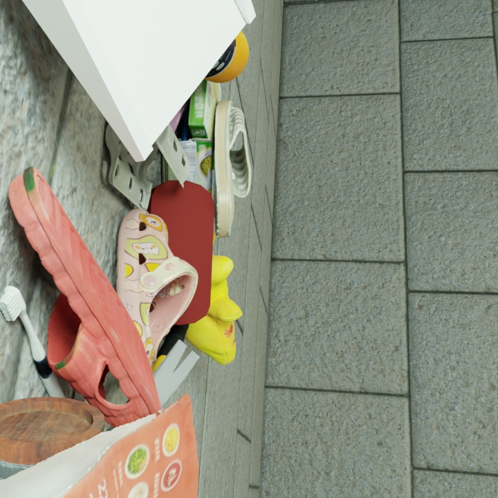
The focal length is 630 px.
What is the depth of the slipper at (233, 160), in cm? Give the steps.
Edges: (228, 100), (228, 236)
Actual span parallel to the image plane ≈ 18.9 cm
Span in pixels = 236 - 100 = 136 px
Depth = focal length × actual span / span in pixels = 630 × 18.9 / 136 = 87.6 cm
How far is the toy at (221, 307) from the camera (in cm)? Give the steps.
Edges: (232, 261), (202, 352)
Actual span parallel to the image plane ≈ 13.7 cm
Span in pixels = √((232 - 202)² + (352 - 261)²) = 96 px
Depth = focal length × actual span / span in pixels = 630 × 13.7 / 96 = 89.9 cm
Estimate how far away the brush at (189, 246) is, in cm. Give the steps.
Edges: (177, 181), (177, 324)
Actual span parallel to the image plane ≈ 17.4 cm
Span in pixels = 324 - 181 = 143 px
Depth = focal length × actual span / span in pixels = 630 × 17.4 / 143 = 76.7 cm
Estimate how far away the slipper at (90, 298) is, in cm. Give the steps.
Edges: (16, 177), (126, 423)
Actual span parallel to the image plane ≈ 20.2 cm
Span in pixels = √((126 - 16)² + (423 - 177)²) = 269 px
Depth = focal length × actual span / span in pixels = 630 × 20.2 / 269 = 47.3 cm
